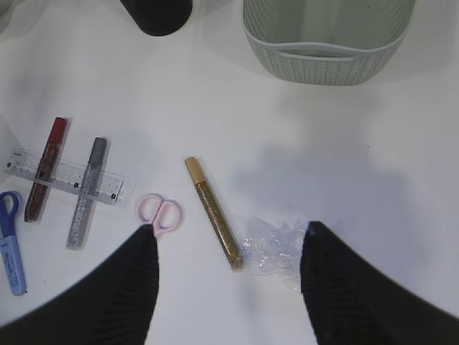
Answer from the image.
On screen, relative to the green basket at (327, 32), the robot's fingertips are lower.
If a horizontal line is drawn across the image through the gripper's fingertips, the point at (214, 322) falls below it.
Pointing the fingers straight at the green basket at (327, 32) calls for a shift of 12.0 centimetres to the right and 3.7 centimetres up.
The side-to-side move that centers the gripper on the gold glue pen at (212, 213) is 1.2 centimetres to the left.
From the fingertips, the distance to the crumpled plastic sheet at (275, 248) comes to 24.6 centimetres.
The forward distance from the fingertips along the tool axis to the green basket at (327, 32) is 32.2 centimetres.
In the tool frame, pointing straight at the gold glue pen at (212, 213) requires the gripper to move down.
